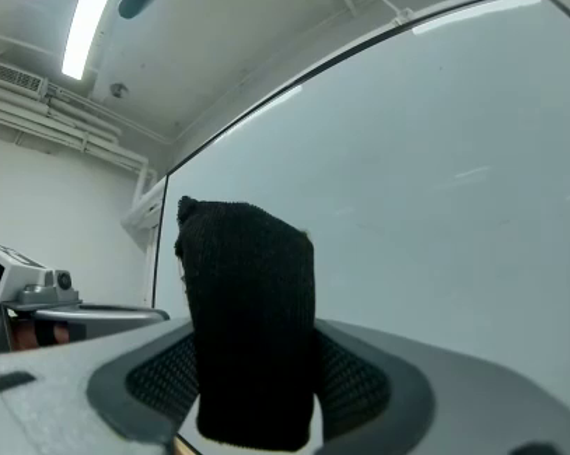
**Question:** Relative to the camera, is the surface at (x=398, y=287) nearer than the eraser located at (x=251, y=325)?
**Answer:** Nope

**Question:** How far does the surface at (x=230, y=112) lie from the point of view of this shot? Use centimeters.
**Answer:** 177.7cm

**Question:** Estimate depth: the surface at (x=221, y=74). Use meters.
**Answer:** 1.669m

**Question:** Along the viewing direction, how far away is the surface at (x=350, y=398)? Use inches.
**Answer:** 2.8in

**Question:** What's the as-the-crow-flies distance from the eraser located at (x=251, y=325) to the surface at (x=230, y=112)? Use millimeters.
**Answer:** 2078mm

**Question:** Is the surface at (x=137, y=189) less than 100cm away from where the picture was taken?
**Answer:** Nope

